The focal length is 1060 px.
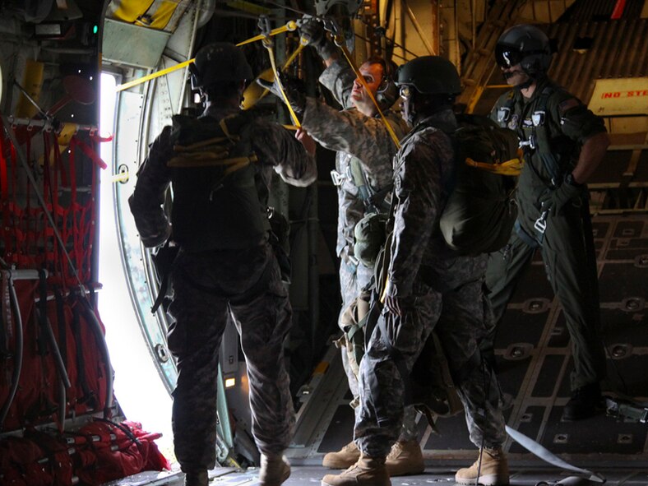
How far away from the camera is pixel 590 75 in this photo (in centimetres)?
1075

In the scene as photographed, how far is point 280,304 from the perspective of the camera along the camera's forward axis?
16.8ft

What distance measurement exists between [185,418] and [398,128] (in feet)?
7.17

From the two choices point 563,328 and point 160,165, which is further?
point 563,328

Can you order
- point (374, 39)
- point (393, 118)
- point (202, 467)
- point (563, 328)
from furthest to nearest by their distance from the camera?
1. point (374, 39)
2. point (563, 328)
3. point (393, 118)
4. point (202, 467)

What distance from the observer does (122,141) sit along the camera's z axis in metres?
6.51

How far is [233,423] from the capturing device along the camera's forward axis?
6435 mm

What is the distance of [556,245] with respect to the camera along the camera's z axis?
250 inches

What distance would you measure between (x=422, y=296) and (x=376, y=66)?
5.58 ft

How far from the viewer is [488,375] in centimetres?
530

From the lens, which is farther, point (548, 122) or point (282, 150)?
point (548, 122)

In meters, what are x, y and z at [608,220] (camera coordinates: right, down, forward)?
(2.41, -0.19, 8.96)

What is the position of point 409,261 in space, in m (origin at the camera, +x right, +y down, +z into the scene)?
(0.39, 0.08, 4.89)

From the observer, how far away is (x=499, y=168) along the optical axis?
16.3 feet

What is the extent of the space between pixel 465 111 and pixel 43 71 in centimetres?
491

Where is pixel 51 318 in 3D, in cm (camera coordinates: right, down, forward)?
(-145, 40, 562)

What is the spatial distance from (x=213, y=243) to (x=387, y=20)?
5.05m

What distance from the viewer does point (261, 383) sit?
5102 mm

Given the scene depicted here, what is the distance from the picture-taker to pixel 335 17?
6853 mm

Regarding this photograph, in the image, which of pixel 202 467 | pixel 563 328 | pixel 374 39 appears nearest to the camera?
pixel 202 467

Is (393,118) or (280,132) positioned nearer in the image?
(280,132)

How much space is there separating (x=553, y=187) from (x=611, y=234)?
8.03 ft

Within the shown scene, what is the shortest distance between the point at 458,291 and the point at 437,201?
19.9 inches
